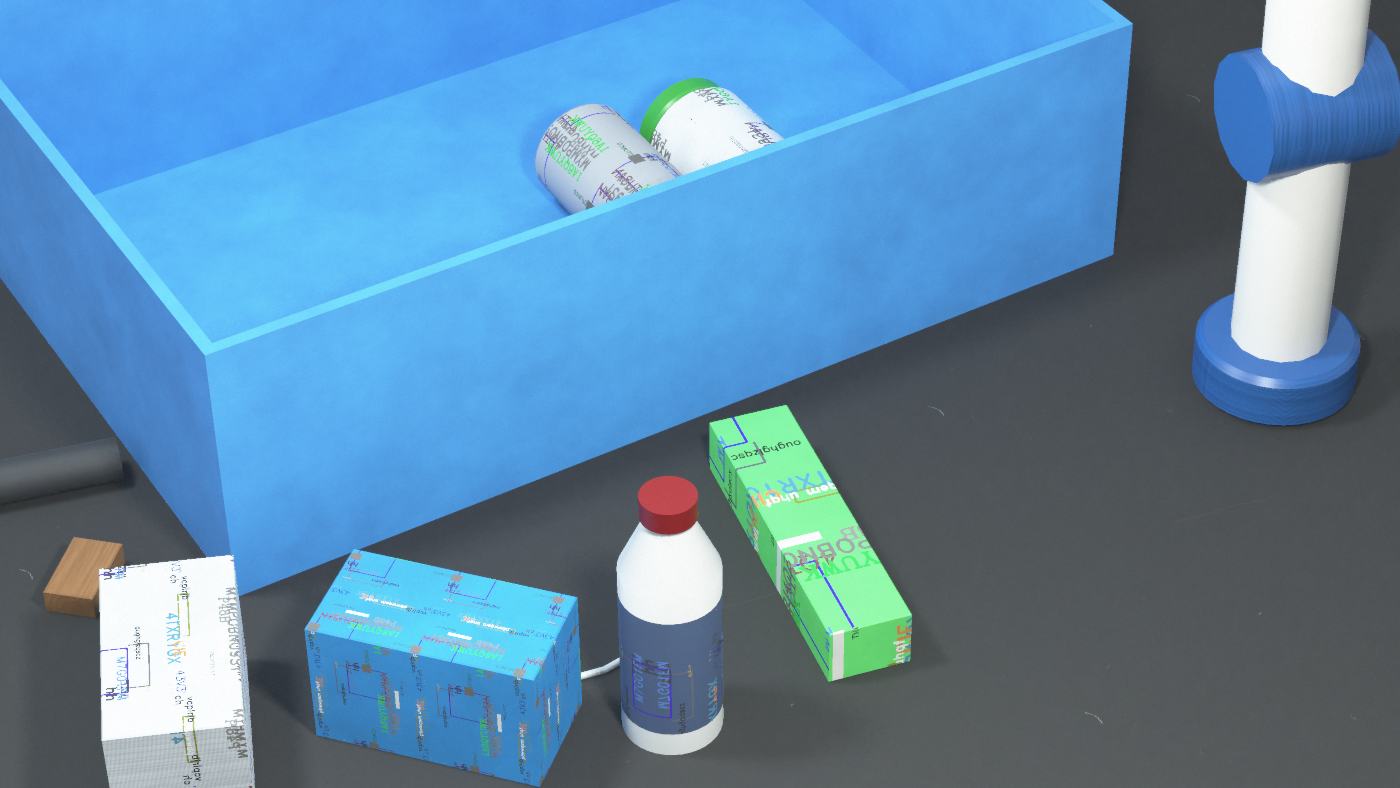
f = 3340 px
What's the camera's distance to the block at <81, 576> (m)? No need to be exact.
=> About 1.8m
From the block at <81, 576>, how far is the spot at <706, 713> (m)? No need to be exact.
=> About 0.4m
Which is at less depth: the spot at <112, 201> or the box at <445, 666>?
=> The box at <445, 666>
what is distance of the spot at <897, 2> to the camera
Answer in m. No need to be exact.
=> About 2.2m
The spot at <278, 532> and the spot at <385, 199>: which one is nearer to the camera?
=> The spot at <278, 532>
How far is the spot at <901, 364> from me, looking through this camera (m)? No need to be exact.
=> About 2.0m
